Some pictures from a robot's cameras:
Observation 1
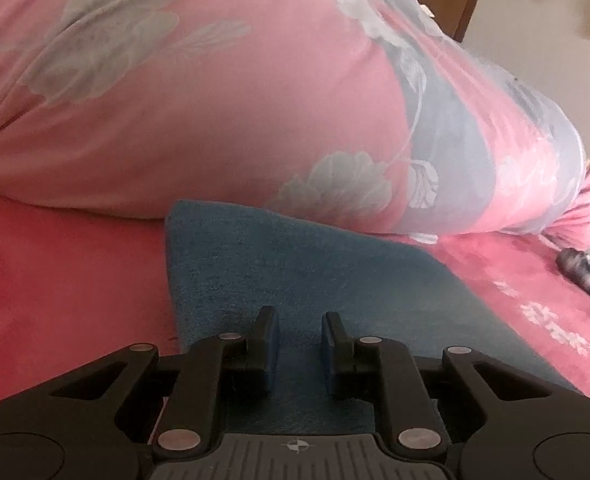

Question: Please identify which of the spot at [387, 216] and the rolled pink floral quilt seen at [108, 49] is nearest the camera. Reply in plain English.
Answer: The rolled pink floral quilt seen at [108, 49] is closest.

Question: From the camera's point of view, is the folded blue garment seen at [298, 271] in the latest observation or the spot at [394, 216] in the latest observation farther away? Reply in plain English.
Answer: The spot at [394, 216] in the latest observation is further.

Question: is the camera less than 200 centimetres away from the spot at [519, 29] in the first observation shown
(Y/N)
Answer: Y.

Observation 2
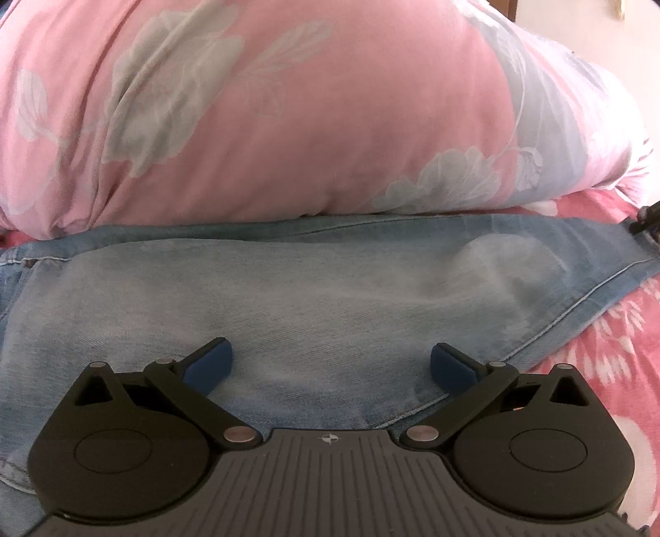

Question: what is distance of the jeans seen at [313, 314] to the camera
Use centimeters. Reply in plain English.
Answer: 16 centimetres, roughly.

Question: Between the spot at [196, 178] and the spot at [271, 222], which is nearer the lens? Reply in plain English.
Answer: Looks like the spot at [196, 178].

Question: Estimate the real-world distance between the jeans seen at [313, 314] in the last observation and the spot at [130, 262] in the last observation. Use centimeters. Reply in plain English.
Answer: Just about 12 centimetres.

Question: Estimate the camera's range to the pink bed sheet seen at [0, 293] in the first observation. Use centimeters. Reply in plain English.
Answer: About 16 centimetres.

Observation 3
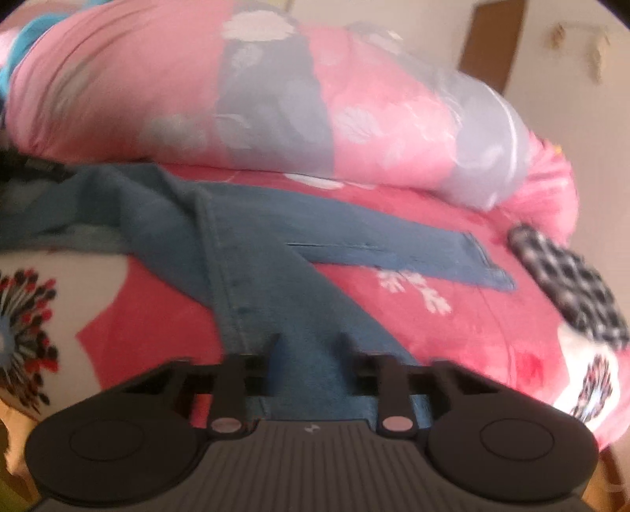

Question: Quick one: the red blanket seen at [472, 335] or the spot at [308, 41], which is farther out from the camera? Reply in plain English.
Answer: The spot at [308, 41] is the farther one.

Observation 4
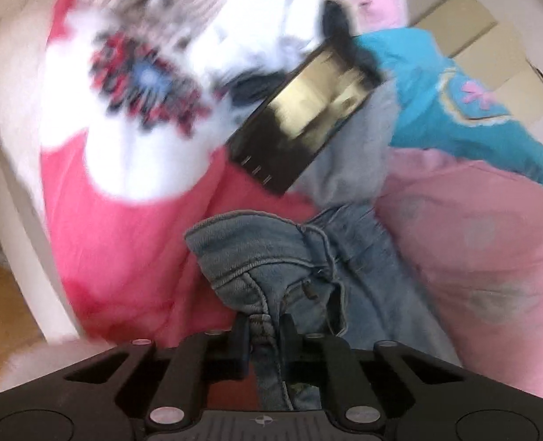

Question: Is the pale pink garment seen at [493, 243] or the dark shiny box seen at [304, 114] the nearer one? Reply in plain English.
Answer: The dark shiny box sits closer.

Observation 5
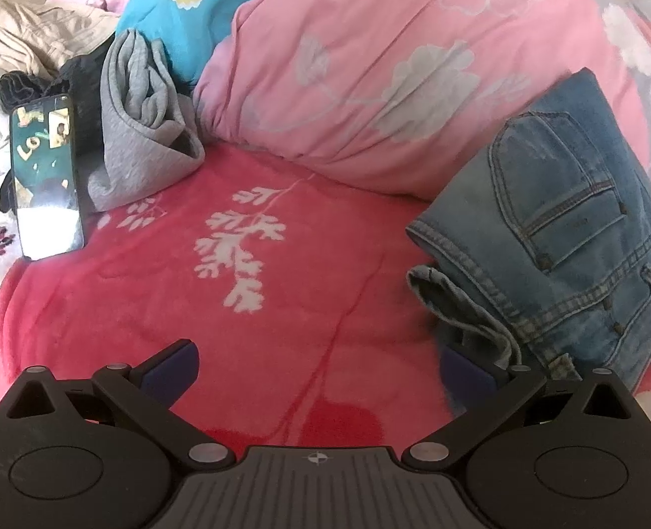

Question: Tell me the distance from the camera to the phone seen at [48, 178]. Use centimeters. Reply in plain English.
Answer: About 28 centimetres.

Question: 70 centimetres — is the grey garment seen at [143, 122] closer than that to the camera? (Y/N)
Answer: Y.

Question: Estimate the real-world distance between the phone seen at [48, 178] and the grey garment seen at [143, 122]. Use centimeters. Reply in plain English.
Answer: Best guess: 11 centimetres.

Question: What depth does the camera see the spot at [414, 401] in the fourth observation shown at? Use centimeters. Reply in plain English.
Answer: It's 6 centimetres away.

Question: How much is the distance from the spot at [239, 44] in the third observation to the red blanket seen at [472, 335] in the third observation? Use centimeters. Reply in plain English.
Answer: Approximately 45 centimetres.

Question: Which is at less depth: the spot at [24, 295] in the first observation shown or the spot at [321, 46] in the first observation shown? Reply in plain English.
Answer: The spot at [24, 295] in the first observation shown is closer to the camera.

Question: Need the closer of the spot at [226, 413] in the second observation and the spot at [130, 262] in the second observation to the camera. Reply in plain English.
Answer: The spot at [226, 413] in the second observation is nearer.

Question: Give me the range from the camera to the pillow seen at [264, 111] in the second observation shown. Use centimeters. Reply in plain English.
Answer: The camera is 15 centimetres from the pillow seen at [264, 111] in the second observation shown.

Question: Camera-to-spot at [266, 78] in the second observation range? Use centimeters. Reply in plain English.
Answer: I'd say 14 centimetres.

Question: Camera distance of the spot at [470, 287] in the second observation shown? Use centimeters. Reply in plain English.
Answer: 19 centimetres.

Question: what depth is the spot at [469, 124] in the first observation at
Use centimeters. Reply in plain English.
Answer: The camera is 39 centimetres from the spot at [469, 124] in the first observation.

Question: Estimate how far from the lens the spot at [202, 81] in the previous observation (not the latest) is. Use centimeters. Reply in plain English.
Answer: Its depth is about 30 centimetres.

